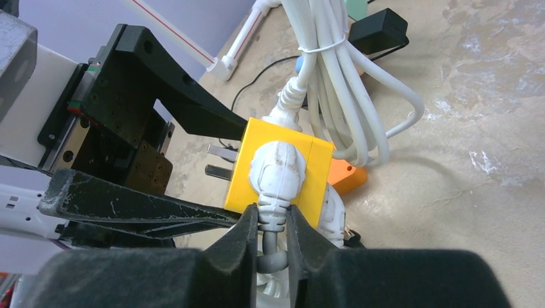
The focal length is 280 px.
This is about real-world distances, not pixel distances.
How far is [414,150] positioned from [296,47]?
0.29 meters

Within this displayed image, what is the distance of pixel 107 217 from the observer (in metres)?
0.14

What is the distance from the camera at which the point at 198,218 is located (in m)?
0.18

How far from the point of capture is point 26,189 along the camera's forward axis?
15.57 inches

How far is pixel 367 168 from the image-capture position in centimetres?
30.7

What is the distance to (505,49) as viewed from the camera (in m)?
0.26

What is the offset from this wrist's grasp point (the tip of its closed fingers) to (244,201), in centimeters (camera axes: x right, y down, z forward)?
(-1.8, 0.0, 1.7)

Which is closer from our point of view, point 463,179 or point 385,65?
point 463,179

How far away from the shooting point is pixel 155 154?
0.21 m

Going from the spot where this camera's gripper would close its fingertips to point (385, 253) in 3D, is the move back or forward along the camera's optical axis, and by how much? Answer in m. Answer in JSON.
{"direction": "back", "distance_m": 0.114}

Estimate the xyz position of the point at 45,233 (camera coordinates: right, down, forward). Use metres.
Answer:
(-0.331, 0.109, 0.393)

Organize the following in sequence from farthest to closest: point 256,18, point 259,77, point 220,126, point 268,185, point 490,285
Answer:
point 256,18, point 259,77, point 220,126, point 268,185, point 490,285

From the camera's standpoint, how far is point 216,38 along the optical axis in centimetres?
69.2

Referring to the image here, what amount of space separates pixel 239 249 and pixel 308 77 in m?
0.12

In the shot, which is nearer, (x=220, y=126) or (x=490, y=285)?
(x=490, y=285)

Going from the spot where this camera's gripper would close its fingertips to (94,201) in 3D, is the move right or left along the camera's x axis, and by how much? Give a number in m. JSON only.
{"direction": "left", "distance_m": 0.088}

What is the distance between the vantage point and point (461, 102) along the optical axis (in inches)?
10.63

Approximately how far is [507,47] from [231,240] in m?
0.32

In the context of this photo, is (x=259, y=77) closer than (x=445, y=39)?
No

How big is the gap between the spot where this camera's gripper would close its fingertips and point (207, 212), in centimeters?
5.4

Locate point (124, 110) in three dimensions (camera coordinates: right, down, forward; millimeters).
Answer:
(-93, -29, 168)

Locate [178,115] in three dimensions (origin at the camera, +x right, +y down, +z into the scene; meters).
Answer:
(-0.076, -0.032, 0.212)

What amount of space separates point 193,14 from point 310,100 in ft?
1.93

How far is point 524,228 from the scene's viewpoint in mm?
205

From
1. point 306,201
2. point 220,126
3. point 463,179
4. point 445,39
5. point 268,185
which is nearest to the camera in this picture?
point 268,185

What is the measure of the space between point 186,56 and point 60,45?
0.813 ft
